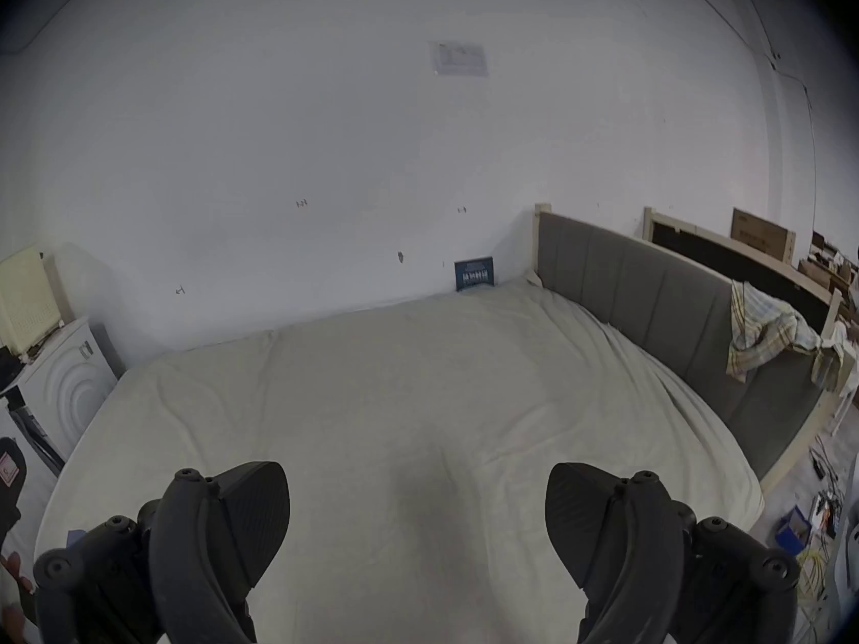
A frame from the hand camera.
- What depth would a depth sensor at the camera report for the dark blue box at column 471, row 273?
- 122.7cm
